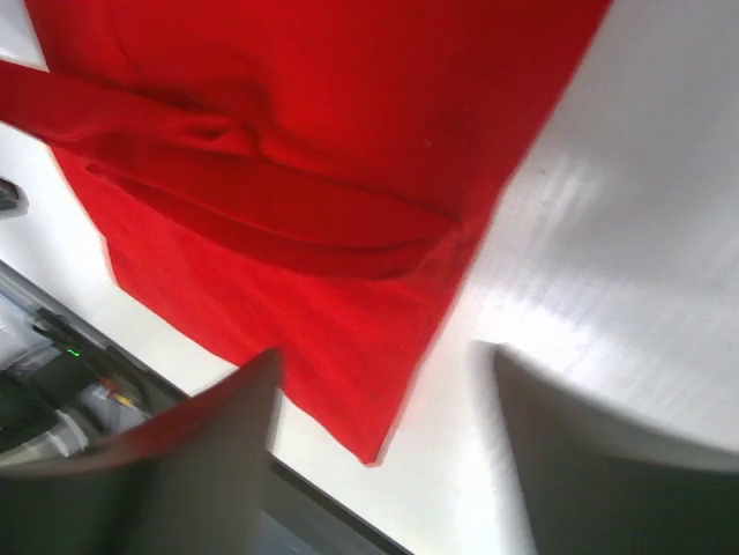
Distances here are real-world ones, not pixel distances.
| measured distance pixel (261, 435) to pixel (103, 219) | 0.256 m |
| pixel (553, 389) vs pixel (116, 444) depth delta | 0.031 m |
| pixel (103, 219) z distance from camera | 0.300 m |
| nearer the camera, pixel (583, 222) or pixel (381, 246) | pixel (583, 222) |
